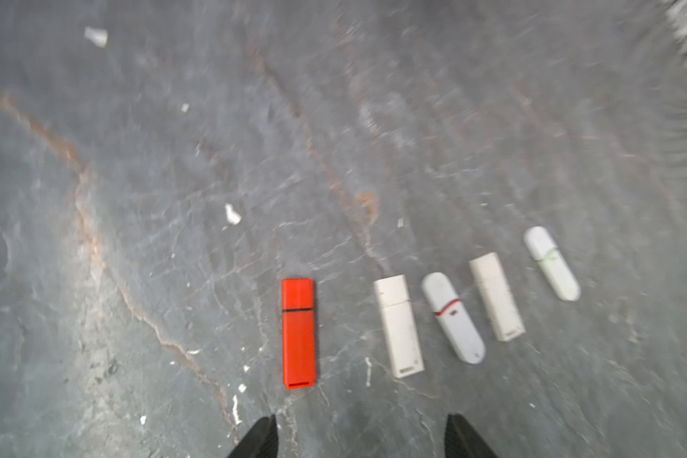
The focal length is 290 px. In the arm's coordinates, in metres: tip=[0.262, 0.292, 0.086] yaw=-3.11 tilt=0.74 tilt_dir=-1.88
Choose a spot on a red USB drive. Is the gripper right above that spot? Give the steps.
Red USB drive: at (298, 318)
Where the gripper would land: (323, 387)
Error right in the image ≈ -0.017 m
Error up in the image ≈ 0.036 m
Image right, in the arm's axes = (cos(yaw), sin(yaw)) = (cos(-3.11), sin(-3.11)) = (-1.000, -0.032)
Image up, in the arm's axes = (-sin(yaw), cos(yaw)) = (0.032, -1.000)
Move = error right * image right + error up * image up = -0.017 * (-1.000, -0.032) + 0.036 * (0.032, -1.000) = (0.018, -0.035) m
Target = tip + move = (0.262, 0.292) + (0.018, -0.035) = (0.280, 0.257) m
Distance to move = sqrt(0.018^2 + (-0.035)^2) = 0.039 m
Lined up (within 0.02 m)? 0.039 >= 0.02, so no
